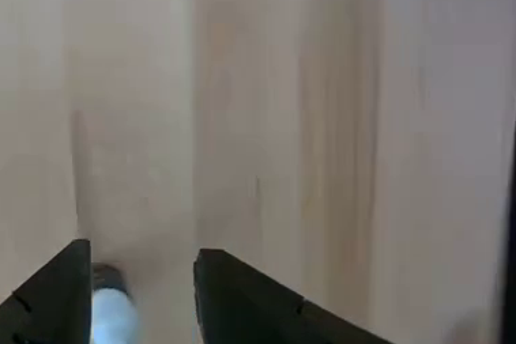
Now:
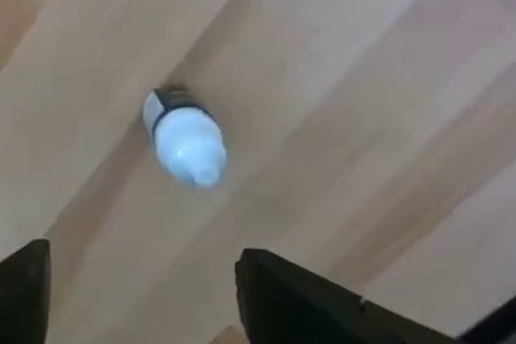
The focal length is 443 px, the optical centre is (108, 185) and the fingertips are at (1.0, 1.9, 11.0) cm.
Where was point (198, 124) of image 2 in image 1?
[105, 304]
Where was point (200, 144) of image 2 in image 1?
[104, 326]
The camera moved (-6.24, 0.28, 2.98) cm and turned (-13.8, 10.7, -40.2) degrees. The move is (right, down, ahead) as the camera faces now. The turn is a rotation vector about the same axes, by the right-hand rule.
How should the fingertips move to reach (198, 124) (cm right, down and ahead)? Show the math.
Match in image 1: (105, 304)
Lens distortion: small
Without the rotation = (105, 304) rotated by (13.8, -10.7, 40.2) degrees = (-12, 147)
Disparity in x = -12 − 198 = -210 px
Pixels from centre = -12 − 108 = -120 px
Depth = (focal length × move right − pixels from centre × move ahead) / disparity = (443 × (-6.24) − (-120) × 2.98) / (-210) = (-2764.32 − (-357.6)) / (-210) = -2406.72 / (-210) = 11.5 cm
Right of the camera = (x − centre x) × depth / focal length = (198 − 108) × 11.5 / 443 = 2.3 cm
Down from the camera = (y − centre y) × depth / focal length = (124 − 185) × 11.5 / 443 = -1.6 cm
Offset = (right, down, depth) − fingertips = (2.3, -1.6, 11.5) − (1.0, 1.9, 11.0) = (1.3, -3.5, 0.5) cm
Is that point where the fingertips would close? no
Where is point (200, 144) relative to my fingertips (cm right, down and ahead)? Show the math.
Match in image 1: (104, 326)
Lens distortion: small
Without the rotation = (104, 326) rotated by (13.8, -10.7, 40.2) degrees = (-26, 162)
Disparity in x = -26 − 200 = -226 px
Pixels from centre = -26 − 108 = -134 px
Depth = (focal length × move right − pixels from centre × move ahead) / disparity = (443 × (-6.24) − (-134) × 2.98) / (-226) = (-2764.32 − (-399.32)) / (-226) = -2365 / (-226) = 10.5 cm
Right of the camera = (x − centre x) × depth / focal length = (200 − 108) × 10.5 / 443 = 2.2 cm
Down from the camera = (y − centre y) × depth / focal length = (144 − 185) × 10.5 / 443 = -1.0 cm
Offset = (right, down, depth) − fingertips = (2.2, -1.0, 10.5) − (1.0, 1.9, 11.0) = (1.2, -2.9, -0.5) cm
Is that point where the fingertips would close? no
